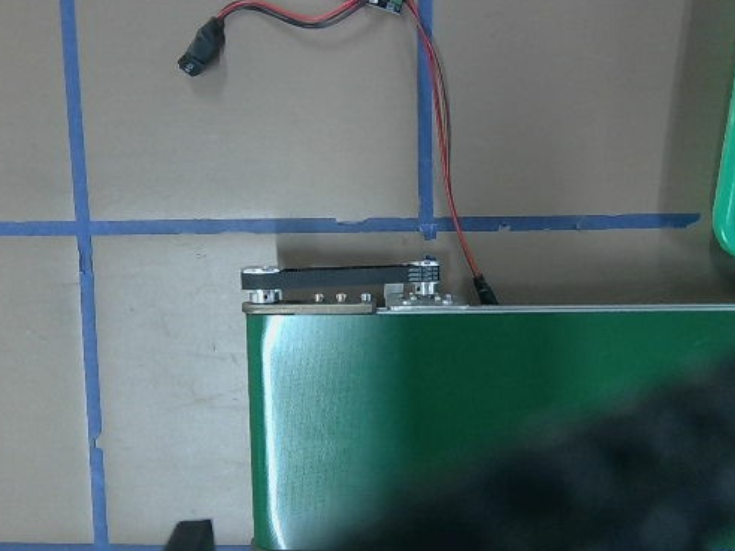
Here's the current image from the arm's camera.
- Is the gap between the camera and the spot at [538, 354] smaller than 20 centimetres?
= no
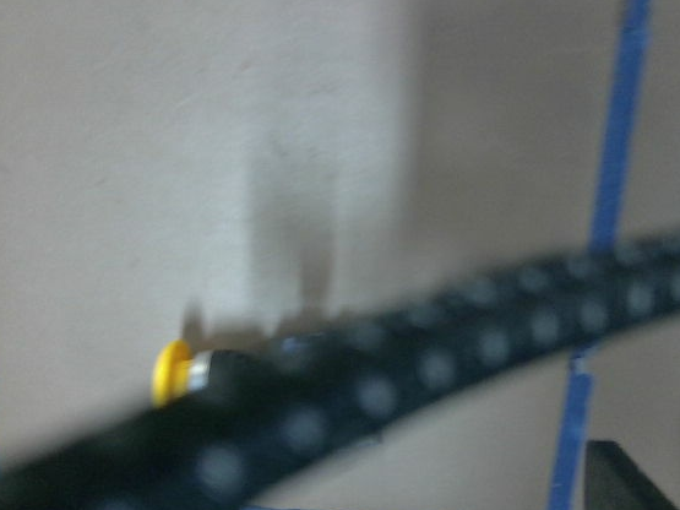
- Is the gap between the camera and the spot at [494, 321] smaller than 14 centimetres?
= no
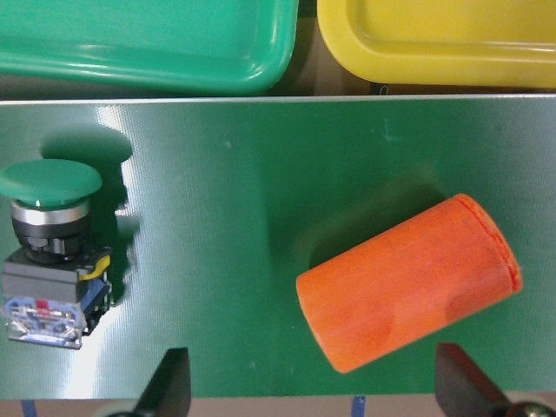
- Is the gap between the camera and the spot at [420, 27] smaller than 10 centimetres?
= no
